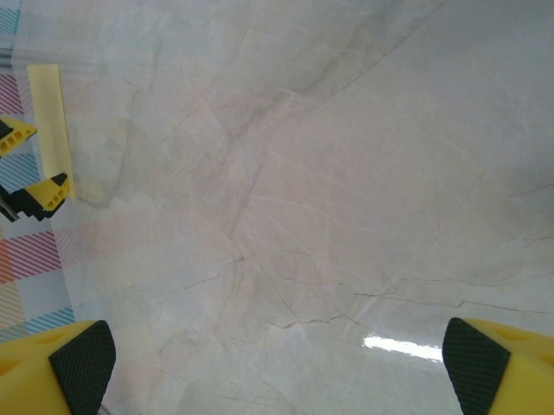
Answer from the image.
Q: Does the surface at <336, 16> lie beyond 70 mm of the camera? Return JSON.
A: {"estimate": true}
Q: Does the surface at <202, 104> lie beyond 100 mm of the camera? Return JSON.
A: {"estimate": true}
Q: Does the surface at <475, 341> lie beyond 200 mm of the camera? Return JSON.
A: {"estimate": false}
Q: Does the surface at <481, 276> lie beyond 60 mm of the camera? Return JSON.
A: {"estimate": true}
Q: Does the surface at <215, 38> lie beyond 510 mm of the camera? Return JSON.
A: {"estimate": false}
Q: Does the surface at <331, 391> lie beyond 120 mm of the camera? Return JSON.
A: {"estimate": true}
